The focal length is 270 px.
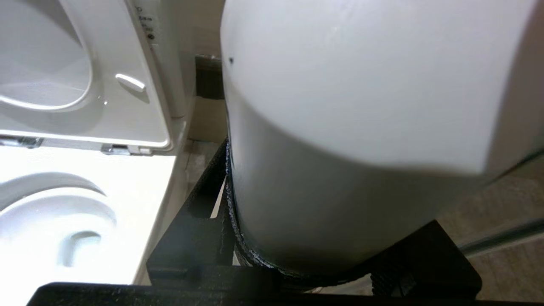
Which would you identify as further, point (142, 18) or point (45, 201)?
point (45, 201)

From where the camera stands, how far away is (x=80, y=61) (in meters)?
0.41

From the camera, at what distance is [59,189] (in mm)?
555

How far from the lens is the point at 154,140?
0.53 meters

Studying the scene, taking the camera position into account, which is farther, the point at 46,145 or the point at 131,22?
the point at 46,145

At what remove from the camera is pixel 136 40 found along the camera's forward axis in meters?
0.39

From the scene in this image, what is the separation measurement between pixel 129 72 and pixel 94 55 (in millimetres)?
50

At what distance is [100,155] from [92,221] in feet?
0.56

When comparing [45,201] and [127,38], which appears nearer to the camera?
[127,38]

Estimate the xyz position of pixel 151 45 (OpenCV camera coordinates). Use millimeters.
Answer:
(-188, -167, 421)

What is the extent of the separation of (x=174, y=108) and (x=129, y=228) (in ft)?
0.80

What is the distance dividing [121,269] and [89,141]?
0.828ft

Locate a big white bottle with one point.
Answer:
[361, 106]

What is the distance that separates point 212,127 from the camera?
1.08 m

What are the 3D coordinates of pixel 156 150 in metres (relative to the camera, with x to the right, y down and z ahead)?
(-0.237, -0.006, 0.553)

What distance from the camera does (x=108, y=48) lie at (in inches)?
15.42

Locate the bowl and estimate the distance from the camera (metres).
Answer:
(140, 182), 0.538 metres

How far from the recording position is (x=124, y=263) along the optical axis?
465mm

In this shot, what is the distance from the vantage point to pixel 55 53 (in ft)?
1.31
